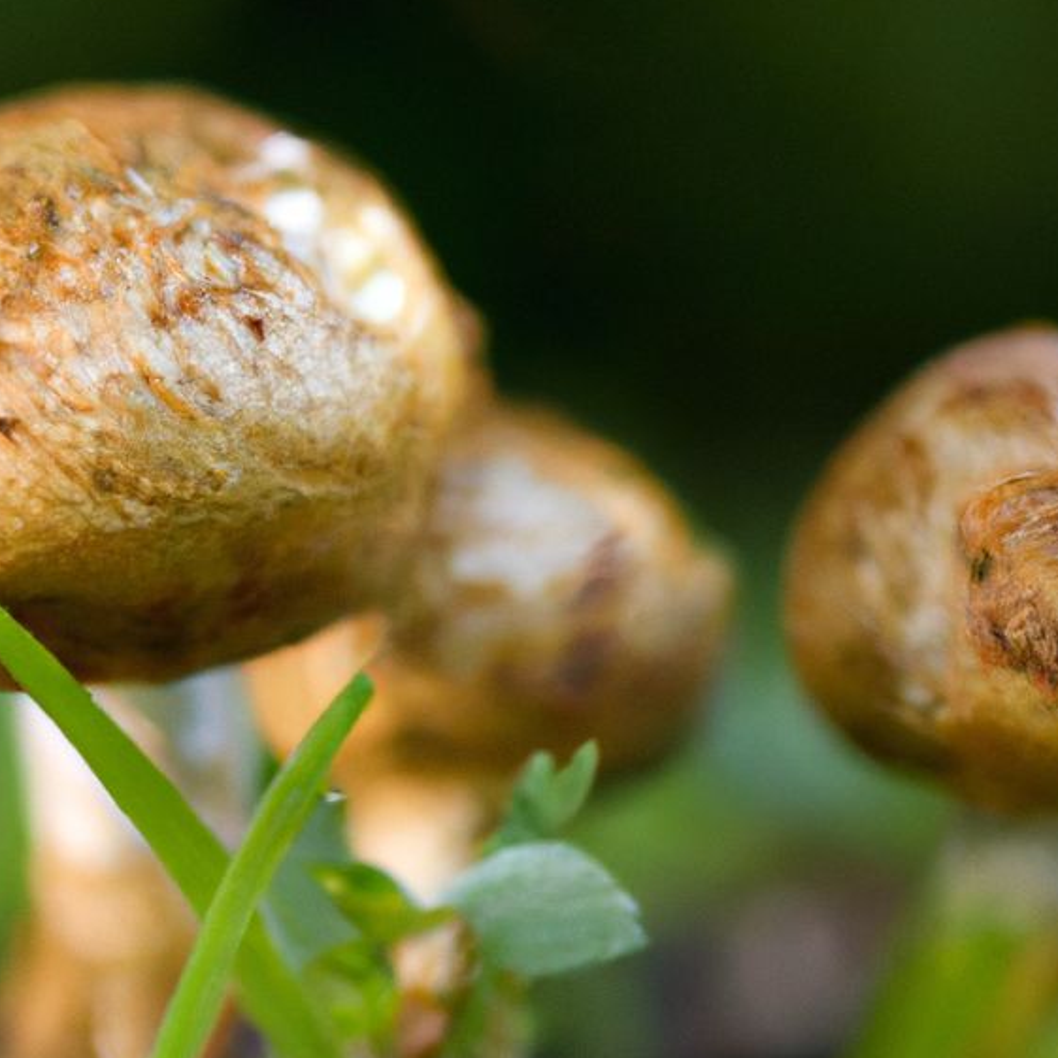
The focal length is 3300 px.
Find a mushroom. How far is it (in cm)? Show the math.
Pixel: (95, 429)
Opposite edges: (10, 1053), (225, 104)
Size in pixels = √((225 − 10)² + (1053 − 104)²) = 973 px
Physical size ≈ 4.7 cm
Distance from the camera = focal length × physical size / size in pixels = 3300 × 4.7 / 973 = 15.9 cm
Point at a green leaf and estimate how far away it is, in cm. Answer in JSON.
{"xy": [198, 885], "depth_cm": 15.7}
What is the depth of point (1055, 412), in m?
0.171
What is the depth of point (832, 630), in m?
0.175
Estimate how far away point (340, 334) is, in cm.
16.1
